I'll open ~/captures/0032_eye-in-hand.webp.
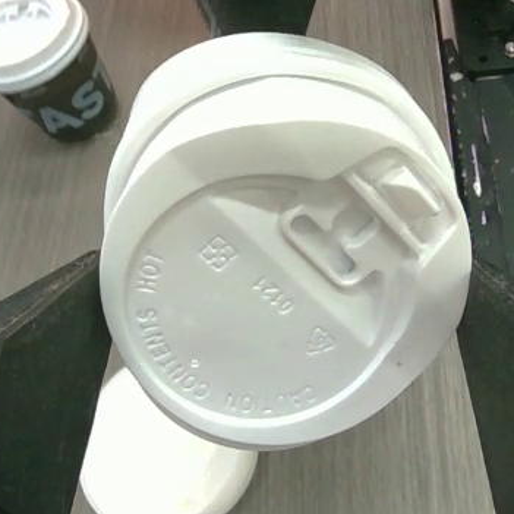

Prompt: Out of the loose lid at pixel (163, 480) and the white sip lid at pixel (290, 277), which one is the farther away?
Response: loose lid

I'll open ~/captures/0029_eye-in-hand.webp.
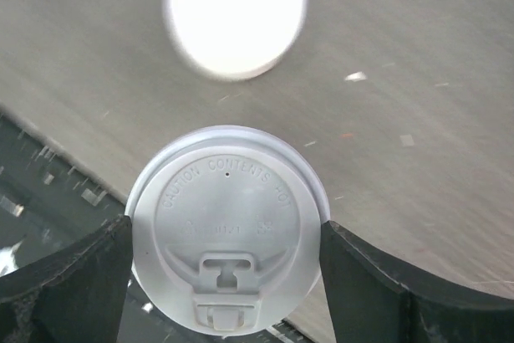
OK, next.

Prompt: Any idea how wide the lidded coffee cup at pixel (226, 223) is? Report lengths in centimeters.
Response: 7.7

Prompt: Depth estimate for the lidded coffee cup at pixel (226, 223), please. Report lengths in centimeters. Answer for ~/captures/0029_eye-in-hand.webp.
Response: 14.2

